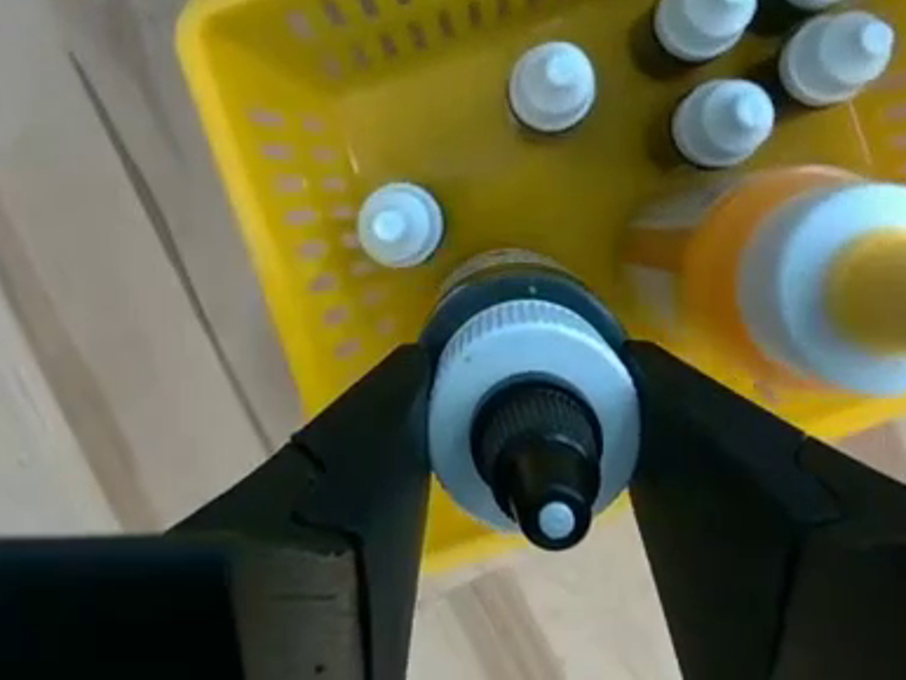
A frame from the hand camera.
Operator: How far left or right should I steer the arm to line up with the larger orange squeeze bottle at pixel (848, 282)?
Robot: right 3.5 cm
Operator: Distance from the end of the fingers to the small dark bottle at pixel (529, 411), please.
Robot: 2.4 cm
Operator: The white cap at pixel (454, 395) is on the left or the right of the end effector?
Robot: left
